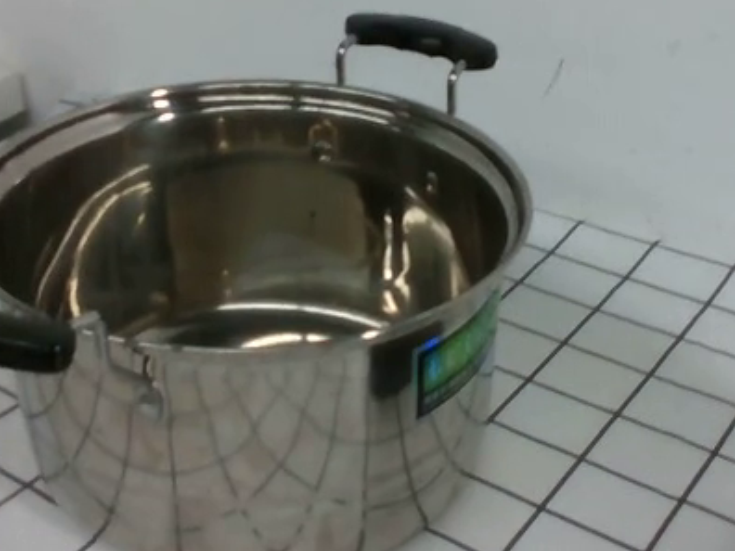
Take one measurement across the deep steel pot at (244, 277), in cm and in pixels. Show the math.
Physical size ~ 20.0 cm
Opposite edges: (22, 403), (524, 231)
Apparent size = sqrt((524 - 22)**2 + (403 - 231)**2) = 531 px
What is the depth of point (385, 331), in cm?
37.9
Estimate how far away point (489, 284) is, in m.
0.41
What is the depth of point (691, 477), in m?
0.51
